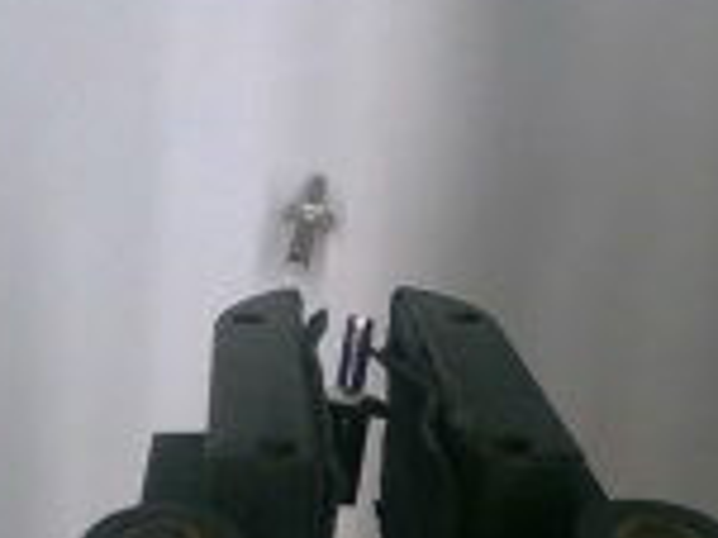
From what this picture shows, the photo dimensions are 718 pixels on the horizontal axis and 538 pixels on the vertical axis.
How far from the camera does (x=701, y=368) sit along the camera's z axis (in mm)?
182

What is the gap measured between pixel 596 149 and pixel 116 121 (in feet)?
0.261

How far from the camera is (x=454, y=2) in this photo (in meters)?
0.172

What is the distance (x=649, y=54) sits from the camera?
0.176 m

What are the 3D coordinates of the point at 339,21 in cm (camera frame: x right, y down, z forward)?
(-0.4, -4.0, 17.0)

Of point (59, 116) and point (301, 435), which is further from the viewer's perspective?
point (59, 116)

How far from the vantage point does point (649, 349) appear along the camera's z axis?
0.593ft

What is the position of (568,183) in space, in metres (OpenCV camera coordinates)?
(0.034, -0.014, 0.177)

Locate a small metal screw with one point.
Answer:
(349,354)

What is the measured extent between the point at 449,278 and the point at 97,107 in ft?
0.213

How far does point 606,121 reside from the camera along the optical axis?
176 mm

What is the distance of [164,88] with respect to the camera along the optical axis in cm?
16.8

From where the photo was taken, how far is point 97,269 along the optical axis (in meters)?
0.170

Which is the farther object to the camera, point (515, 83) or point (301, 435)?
point (515, 83)

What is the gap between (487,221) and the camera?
176mm

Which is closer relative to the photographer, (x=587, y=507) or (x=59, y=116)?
(x=587, y=507)

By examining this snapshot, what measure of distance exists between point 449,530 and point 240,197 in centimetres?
9.8
